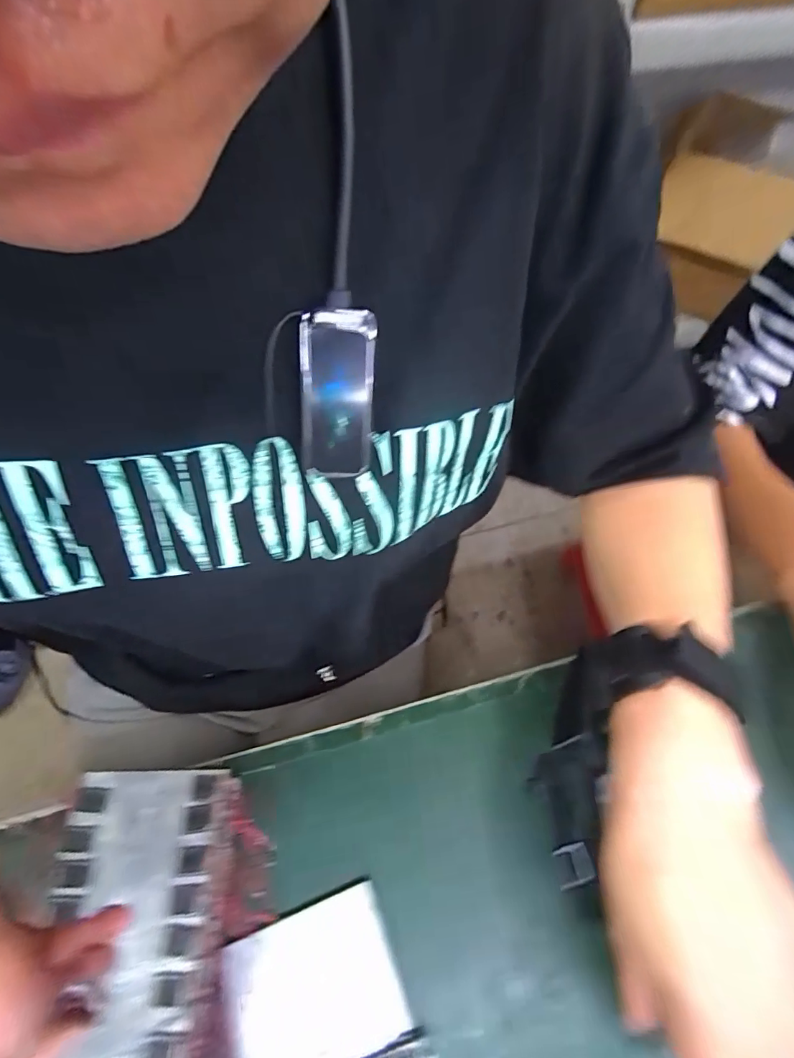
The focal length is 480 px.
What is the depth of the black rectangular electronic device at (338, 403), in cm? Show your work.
Edges: (338, 307), (338, 478)
Actual span ≈ 6.8 cm
Apparent span = 478 - 307 = 171 px
Distance from the camera = focal length × actual span / apparent span = 480 × 6.8 / 171 = 19.1 cm
